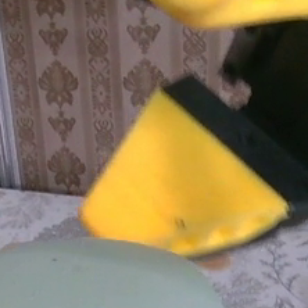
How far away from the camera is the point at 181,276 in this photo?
76mm

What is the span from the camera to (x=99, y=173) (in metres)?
0.851

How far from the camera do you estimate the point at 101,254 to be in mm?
80

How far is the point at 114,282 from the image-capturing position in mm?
72

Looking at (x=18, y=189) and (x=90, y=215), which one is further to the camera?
(x=18, y=189)

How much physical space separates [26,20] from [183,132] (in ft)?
2.275

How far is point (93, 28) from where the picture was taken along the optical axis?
779 mm

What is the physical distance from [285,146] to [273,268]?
1.442ft

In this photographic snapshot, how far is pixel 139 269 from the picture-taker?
0.076 meters

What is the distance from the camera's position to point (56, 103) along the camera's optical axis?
2.744ft

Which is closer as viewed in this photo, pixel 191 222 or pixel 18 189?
pixel 191 222

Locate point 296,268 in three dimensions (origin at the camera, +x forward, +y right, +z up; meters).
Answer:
(0.597, 0.150, -0.123)

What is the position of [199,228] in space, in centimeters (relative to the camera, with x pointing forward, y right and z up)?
(15.5, 1.2, -2.1)

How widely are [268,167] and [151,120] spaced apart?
39mm

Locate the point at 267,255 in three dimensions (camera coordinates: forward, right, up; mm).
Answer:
(624, 125, -115)

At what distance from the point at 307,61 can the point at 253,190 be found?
0.041m

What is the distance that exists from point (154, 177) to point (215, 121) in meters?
0.032

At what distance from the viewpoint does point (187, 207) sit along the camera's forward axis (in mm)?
158

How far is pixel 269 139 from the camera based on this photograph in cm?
18.4

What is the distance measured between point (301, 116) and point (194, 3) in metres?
0.102
